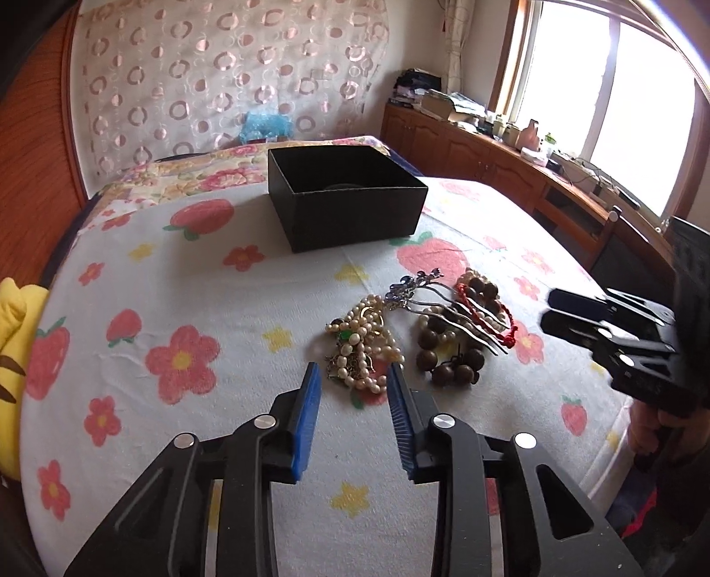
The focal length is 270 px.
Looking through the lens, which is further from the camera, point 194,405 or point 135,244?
point 135,244

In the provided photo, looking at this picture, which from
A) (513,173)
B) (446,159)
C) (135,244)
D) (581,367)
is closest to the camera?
(581,367)

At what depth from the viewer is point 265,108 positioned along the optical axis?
154.0 cm

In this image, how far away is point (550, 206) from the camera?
1008mm

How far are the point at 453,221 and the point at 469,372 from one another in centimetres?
21.7

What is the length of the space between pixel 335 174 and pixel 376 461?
0.300 metres

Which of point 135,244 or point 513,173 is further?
point 513,173

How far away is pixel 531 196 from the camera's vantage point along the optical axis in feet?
3.550

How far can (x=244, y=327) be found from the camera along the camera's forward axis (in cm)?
17.1

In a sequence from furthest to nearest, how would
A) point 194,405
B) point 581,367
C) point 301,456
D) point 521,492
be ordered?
1. point 581,367
2. point 194,405
3. point 301,456
4. point 521,492

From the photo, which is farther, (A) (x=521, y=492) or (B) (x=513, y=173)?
(B) (x=513, y=173)

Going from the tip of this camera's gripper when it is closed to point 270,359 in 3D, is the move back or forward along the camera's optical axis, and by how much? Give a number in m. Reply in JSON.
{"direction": "forward", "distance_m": 0.029}

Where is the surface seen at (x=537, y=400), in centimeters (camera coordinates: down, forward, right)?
(7.3, 16.0, 13.6)

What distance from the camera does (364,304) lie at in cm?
19.1

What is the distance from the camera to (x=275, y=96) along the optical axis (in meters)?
1.505

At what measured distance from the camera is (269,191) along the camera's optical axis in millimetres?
286

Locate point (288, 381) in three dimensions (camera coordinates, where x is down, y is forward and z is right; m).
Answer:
(0.046, 0.151, -0.039)

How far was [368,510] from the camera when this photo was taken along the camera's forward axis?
0.353 ft

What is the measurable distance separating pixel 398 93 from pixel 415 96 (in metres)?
0.184

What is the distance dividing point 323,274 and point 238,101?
1.991 m

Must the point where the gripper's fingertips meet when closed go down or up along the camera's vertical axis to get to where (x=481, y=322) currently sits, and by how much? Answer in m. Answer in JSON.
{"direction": "up", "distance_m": 0.021}

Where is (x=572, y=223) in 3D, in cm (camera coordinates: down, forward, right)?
(-36.1, 92.2, 100.3)

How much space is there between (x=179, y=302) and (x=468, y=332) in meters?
0.207

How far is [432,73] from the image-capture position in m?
1.560

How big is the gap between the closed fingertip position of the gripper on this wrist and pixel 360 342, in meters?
0.036

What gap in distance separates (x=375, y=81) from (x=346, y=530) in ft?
7.899

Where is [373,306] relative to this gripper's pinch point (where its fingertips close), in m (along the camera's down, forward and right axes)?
(-0.031, 0.059, 0.013)
